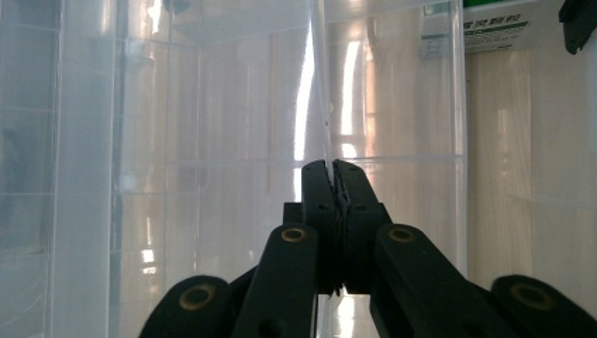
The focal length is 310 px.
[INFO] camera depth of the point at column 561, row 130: 24.0cm
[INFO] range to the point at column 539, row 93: 24.5cm
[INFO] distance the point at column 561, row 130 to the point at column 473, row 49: 9.3cm
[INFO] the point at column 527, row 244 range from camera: 24.6cm
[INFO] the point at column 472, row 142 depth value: 26.1cm
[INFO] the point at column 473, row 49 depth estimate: 25.3cm
